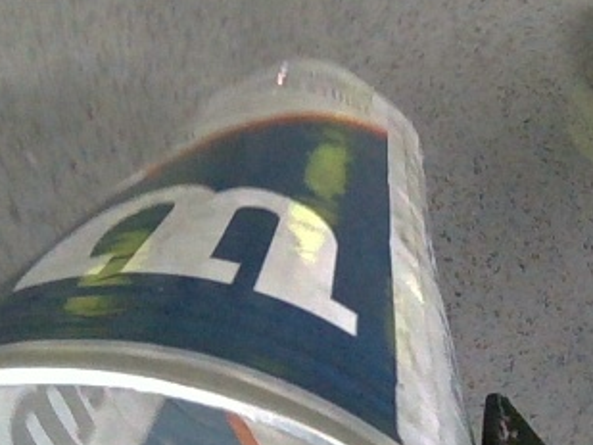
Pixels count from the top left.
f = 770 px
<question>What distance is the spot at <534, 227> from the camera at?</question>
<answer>Approx. 37.3 centimetres</answer>
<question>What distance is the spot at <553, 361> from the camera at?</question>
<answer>Approx. 35.3 centimetres</answer>
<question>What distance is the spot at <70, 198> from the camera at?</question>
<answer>Approx. 31.9 centimetres</answer>
